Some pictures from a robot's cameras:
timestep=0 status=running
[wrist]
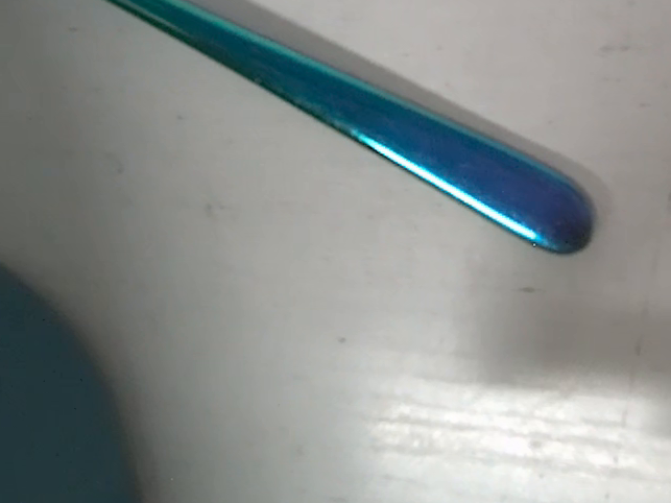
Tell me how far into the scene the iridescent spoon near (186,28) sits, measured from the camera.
113 mm
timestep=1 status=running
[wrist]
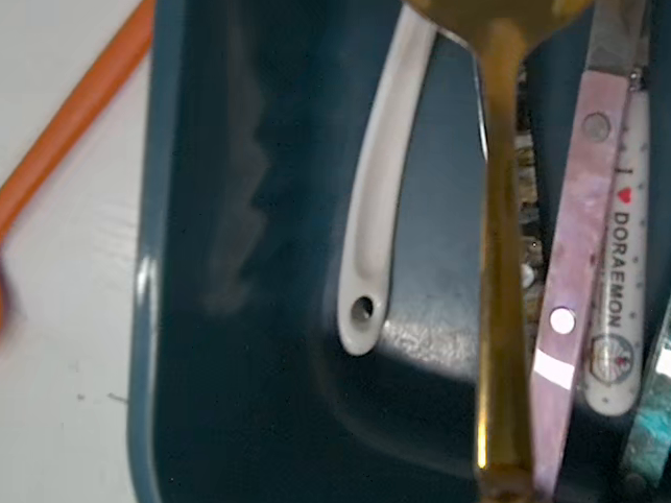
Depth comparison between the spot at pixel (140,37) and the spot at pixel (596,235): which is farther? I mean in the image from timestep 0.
The spot at pixel (140,37)
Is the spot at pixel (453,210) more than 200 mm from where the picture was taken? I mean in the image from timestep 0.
Nope
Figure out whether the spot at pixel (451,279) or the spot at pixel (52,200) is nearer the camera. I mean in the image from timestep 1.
The spot at pixel (451,279)
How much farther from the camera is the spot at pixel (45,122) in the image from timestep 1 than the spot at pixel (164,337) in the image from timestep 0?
74 mm
